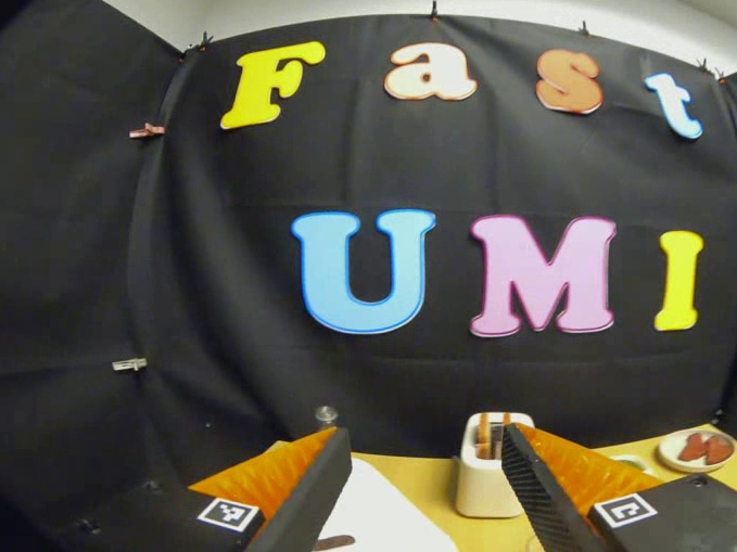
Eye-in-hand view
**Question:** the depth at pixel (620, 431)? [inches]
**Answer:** 25.1 inches.

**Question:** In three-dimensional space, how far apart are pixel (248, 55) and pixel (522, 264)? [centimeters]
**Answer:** 110.3 centimeters.

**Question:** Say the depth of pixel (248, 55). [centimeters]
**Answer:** 87.0 centimeters.

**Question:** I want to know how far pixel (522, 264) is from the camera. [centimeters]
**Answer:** 72.2 centimeters.

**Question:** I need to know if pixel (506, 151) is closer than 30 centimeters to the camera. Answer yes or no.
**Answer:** No.

